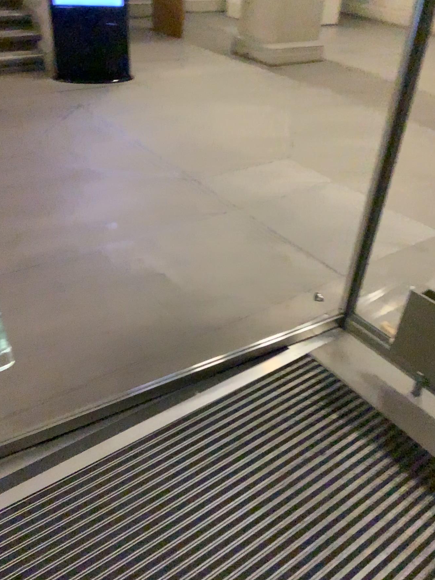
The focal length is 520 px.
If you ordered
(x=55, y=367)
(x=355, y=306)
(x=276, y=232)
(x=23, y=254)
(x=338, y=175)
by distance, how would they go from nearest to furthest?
(x=55, y=367)
(x=355, y=306)
(x=23, y=254)
(x=276, y=232)
(x=338, y=175)

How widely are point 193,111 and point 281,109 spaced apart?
2.78ft

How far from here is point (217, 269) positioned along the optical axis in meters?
2.57

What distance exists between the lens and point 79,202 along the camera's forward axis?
3055mm

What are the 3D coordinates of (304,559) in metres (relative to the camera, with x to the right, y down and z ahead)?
(0.23, 0.73, 1.41)

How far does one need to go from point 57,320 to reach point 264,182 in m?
1.82

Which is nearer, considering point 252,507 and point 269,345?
point 252,507

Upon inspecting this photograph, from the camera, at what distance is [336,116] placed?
4737 millimetres

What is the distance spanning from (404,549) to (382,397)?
1.88ft

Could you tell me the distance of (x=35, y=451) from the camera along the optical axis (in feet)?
5.36

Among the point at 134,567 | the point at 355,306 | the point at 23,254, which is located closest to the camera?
the point at 134,567

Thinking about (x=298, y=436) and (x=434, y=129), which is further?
(x=434, y=129)

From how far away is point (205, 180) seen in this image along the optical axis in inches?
135

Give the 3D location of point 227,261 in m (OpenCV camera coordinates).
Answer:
(0.05, -0.14, 2.64)

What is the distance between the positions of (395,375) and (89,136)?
2.98 meters

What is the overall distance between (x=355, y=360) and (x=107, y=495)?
1071 mm

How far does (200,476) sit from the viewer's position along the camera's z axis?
160cm

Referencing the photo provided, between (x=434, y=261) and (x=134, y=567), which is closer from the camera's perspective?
(x=134, y=567)

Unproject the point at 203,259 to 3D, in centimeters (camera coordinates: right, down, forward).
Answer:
(-7, -15, 264)

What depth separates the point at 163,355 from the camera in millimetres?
2036

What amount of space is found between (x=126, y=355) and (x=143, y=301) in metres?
0.36

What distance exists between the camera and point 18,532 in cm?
142

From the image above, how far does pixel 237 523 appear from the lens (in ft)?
4.86
